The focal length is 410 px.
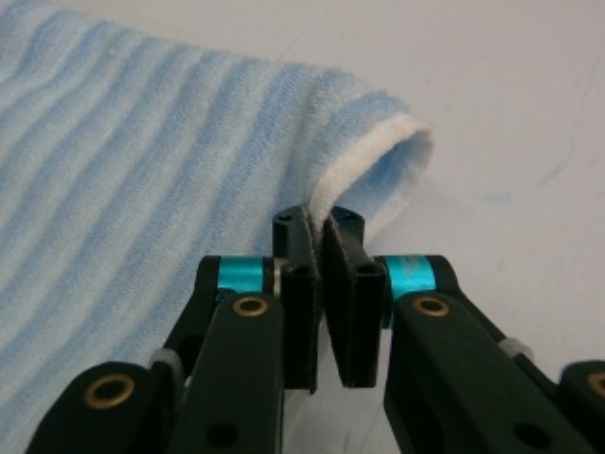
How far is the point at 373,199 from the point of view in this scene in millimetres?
122

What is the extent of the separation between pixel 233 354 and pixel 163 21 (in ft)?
0.782

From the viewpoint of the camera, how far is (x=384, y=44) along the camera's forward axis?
0.210 metres

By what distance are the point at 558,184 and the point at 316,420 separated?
0.396 ft

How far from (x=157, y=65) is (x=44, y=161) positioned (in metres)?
0.055

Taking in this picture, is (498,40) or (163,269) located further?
(498,40)

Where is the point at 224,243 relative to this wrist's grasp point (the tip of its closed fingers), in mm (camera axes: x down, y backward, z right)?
(-2, 0, -22)

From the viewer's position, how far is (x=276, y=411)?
0.164 ft

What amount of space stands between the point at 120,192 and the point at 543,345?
137 millimetres

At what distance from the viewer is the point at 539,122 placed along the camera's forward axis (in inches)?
6.87

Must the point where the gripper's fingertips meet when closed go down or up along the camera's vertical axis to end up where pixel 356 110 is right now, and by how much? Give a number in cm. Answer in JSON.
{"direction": "up", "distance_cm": 3.6}

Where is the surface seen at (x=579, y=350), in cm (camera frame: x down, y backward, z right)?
(3.6, -12.4, 7.9)

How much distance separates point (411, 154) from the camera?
0.381ft

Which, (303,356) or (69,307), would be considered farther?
(69,307)

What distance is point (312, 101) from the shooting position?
0.376 feet

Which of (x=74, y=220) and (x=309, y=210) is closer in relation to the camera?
(x=309, y=210)

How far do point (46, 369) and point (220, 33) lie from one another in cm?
19.5

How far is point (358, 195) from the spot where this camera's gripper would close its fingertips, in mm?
24

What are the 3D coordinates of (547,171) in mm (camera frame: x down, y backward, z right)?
(-21, -160, 91)

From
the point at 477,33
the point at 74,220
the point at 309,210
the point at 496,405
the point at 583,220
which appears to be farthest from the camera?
the point at 477,33

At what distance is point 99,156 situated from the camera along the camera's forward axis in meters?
0.140

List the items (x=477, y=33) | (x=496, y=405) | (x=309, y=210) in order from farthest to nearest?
1. (x=477, y=33)
2. (x=309, y=210)
3. (x=496, y=405)

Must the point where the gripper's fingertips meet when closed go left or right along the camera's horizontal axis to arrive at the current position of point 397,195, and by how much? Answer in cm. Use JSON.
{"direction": "right", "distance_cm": 2.8}

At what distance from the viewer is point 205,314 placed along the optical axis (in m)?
0.072

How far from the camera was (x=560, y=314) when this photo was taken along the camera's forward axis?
0.130 metres

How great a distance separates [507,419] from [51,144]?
0.521 ft

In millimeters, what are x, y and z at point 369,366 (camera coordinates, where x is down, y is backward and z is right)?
(27, -82, 13)
